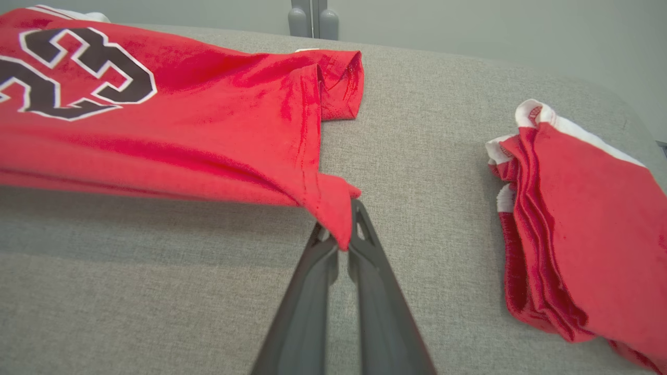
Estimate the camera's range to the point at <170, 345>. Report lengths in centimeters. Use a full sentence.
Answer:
Measured from the camera, the point at <170, 345> is 15.2 cm away.
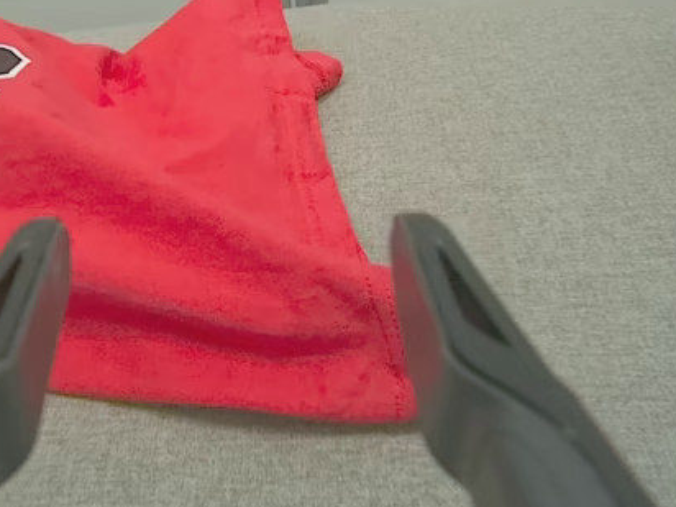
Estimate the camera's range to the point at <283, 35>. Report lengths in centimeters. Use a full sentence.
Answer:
Measured from the camera, the point at <283, 35> is 39.6 cm away.
